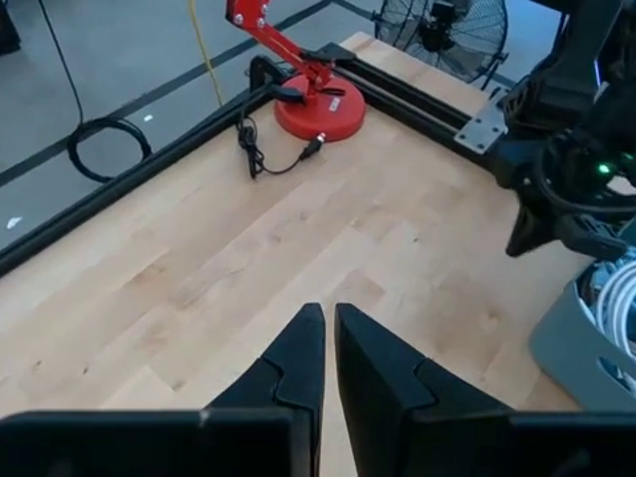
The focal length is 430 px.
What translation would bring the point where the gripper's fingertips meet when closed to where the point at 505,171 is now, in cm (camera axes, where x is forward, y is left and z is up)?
(32.2, -18.0, 8.5)

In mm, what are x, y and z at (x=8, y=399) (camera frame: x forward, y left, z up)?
(402, 310, -162)

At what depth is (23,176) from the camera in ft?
5.106

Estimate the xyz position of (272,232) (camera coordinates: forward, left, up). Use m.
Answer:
(0.561, 0.061, 0.008)

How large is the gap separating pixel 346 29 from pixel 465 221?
2.129 m

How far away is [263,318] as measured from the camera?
19.28 inches

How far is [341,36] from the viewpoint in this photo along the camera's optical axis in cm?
235.5

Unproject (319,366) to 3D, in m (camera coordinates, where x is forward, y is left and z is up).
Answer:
(0.074, 0.000, -0.022)

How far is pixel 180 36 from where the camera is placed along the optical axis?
2211mm

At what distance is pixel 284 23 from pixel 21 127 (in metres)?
1.447

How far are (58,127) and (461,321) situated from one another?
6.008 feet

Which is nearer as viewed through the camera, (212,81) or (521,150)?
(521,150)

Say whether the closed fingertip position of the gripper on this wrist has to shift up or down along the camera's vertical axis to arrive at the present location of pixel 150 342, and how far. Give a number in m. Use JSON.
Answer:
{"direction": "down", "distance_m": 0.094}

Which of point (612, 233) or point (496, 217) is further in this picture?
point (496, 217)

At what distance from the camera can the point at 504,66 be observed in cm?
216.6

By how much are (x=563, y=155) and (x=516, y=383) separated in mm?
246

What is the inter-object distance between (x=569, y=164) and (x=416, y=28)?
1.669m

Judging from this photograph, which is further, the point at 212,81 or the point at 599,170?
the point at 212,81

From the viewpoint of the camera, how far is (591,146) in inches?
15.89

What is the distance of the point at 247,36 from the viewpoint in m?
2.276

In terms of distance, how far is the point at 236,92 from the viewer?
6.535 feet

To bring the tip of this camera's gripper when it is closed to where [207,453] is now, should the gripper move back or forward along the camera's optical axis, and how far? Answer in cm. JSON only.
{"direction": "back", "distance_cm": 7.4}

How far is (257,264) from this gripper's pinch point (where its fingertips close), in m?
0.429

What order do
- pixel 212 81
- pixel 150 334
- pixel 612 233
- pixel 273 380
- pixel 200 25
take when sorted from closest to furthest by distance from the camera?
pixel 273 380, pixel 612 233, pixel 150 334, pixel 212 81, pixel 200 25

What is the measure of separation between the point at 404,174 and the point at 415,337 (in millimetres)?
261

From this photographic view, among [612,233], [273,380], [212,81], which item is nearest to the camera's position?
[273,380]

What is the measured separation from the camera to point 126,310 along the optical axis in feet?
1.553
